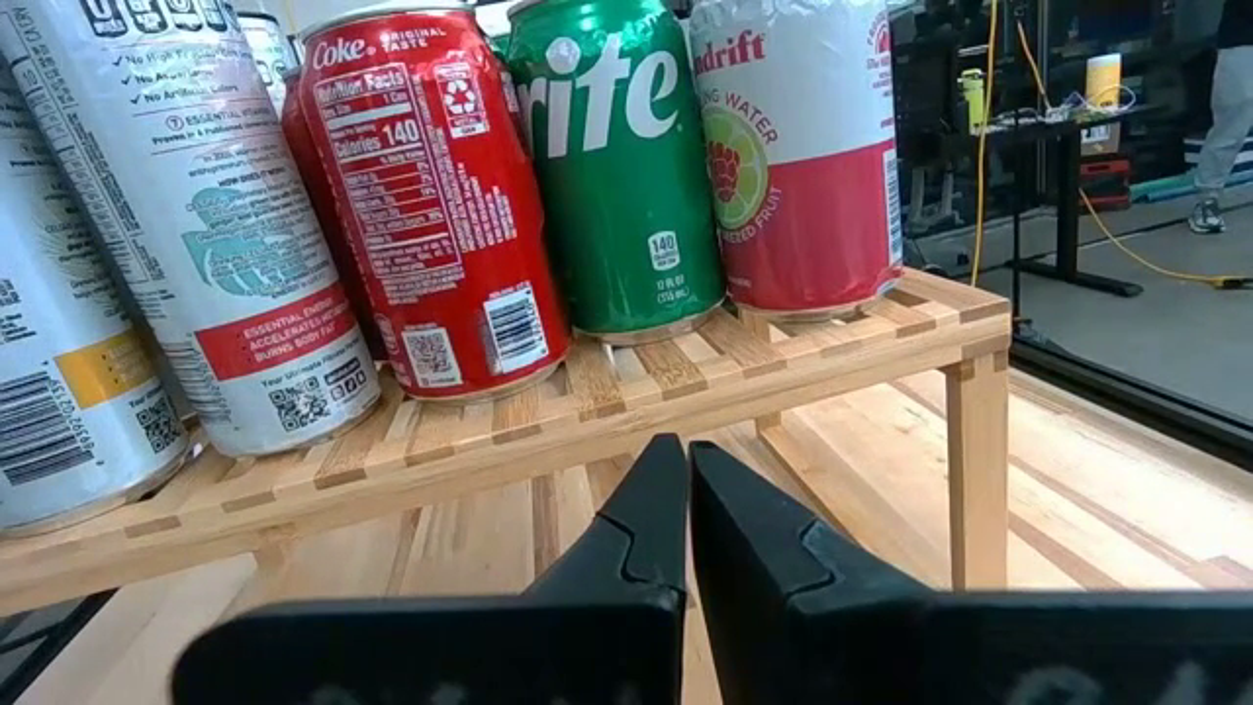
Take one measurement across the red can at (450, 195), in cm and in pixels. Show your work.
Physical span ≈ 6.1 cm
Endpoints: (346, 231), (529, 168)
Span in pixels = sqrt((529 - 346)^2 + (231 - 168)^2) = 194 px
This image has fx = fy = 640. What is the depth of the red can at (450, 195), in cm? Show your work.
Distance from the camera = focal length * physical span / span in pixels = 640 * 6.1 / 194 = 20.1 cm
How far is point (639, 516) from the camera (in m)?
0.074
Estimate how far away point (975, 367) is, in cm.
22.0
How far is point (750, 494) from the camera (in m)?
0.080
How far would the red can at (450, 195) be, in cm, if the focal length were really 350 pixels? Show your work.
Distance from the camera = focal length * physical span / span in pixels = 350 * 6.1 / 194 = 11.0 cm
